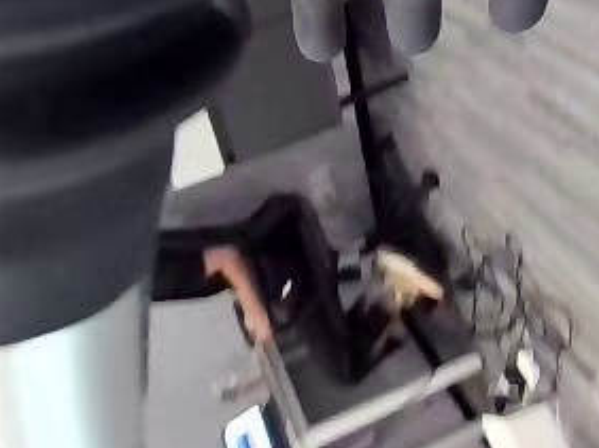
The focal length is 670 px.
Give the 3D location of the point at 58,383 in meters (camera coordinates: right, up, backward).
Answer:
(-0.028, -0.018, -0.082)

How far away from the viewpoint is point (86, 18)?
0.055 m

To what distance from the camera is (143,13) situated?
6.0cm

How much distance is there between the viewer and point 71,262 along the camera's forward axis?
7.3 centimetres

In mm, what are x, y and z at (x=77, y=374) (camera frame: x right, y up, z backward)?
(-26, -18, -83)

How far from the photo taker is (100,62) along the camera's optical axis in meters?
0.062

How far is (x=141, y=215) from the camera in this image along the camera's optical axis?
77mm

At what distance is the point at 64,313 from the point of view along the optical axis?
0.253 feet

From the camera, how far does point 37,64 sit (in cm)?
5.9

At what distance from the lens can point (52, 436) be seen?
85 mm

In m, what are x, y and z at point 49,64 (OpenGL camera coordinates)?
(-0.023, 0.014, -0.060)

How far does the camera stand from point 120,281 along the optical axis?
81 mm
